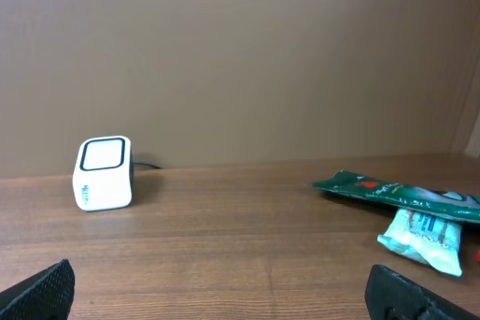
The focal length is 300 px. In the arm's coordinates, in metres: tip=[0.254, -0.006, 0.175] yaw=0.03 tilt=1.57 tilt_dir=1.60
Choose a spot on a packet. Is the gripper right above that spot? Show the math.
Packet: pixel (421, 237)
Going straight down, the gripper lands: below the picture
Gap right in the picture: about 0.232 m
Gap up in the picture: about 0.219 m
Picture right, in the arm's axes = (cos(yaw), sin(yaw)) = (cos(0.03), sin(0.03)) = (1.000, 0.030)
Picture up, in the arm's axes = (-sin(yaw), cos(yaw)) = (-0.030, 1.000)
Move = gap right * picture right + gap up * picture up = 0.232 * (1.000, 0.030) + 0.219 * (-0.030, 1.000) = (0.225, 0.226) m
New position = tip + move = (0.254, -0.006) + (0.225, 0.226) = (0.479, 0.220) m
Length of the move = sqrt(0.225^2 + 0.226^2) = 0.319 m
Lined up (within 0.02 m)? 0.319 >= 0.02, so no
